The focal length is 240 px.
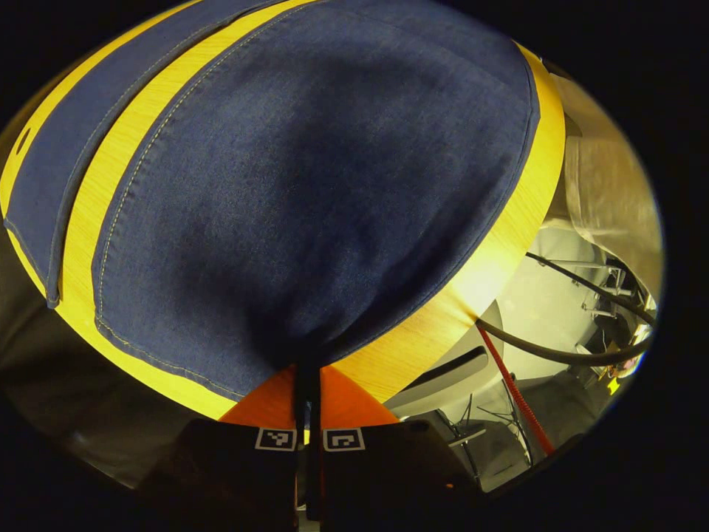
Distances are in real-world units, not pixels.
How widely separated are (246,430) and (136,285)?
12.0cm

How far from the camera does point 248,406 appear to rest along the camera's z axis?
0.255 ft

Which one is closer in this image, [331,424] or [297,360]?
[331,424]

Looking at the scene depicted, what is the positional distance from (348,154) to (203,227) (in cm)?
8.3

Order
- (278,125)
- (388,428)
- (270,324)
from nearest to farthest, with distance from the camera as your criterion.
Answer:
(388,428) < (278,125) < (270,324)

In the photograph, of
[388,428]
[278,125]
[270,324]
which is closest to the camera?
[388,428]

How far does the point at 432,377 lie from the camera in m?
0.289

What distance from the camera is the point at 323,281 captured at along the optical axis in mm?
118

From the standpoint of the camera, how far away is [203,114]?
0.256ft

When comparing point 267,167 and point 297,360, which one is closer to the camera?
point 267,167

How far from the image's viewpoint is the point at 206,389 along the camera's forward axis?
135mm

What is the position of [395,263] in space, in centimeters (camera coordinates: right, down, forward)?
(2.2, -0.2, 12.4)

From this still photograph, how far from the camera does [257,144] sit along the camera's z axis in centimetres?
9.2

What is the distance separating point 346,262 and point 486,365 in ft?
1.118

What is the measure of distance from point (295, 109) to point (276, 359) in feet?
0.522

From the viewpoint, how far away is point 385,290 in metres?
0.127

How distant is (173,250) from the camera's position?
0.100m

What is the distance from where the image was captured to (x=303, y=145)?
97 millimetres

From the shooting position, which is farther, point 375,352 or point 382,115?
point 375,352

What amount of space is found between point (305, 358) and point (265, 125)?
0.487ft

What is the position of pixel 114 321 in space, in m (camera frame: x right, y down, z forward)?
(-0.169, 0.046, 0.099)

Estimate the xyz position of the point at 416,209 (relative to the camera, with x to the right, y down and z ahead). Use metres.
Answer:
(0.032, -0.033, 0.116)

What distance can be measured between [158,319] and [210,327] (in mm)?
40
